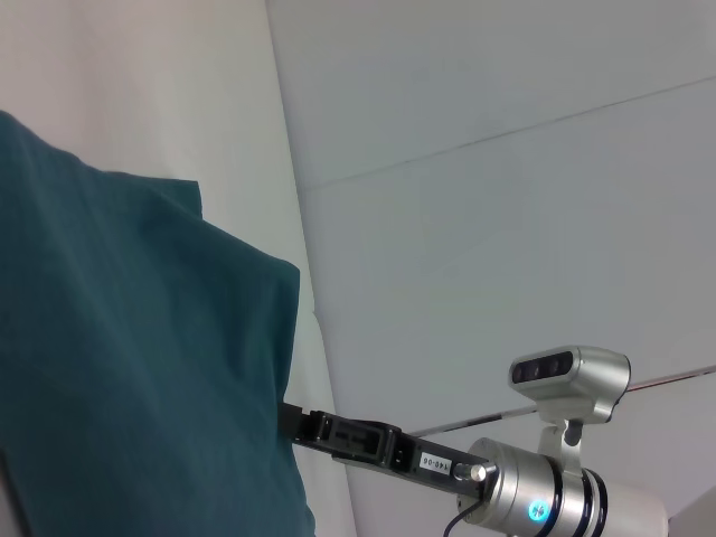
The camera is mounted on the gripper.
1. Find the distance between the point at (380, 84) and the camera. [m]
Around 1.013 metres
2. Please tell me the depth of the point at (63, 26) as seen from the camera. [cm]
Around 37.1 centimetres
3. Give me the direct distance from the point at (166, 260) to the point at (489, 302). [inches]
Around 21.2 inches
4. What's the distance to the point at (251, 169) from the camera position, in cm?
Around 73.6 centimetres
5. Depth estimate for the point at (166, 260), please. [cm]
Around 41.1 centimetres
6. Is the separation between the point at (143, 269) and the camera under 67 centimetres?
Yes
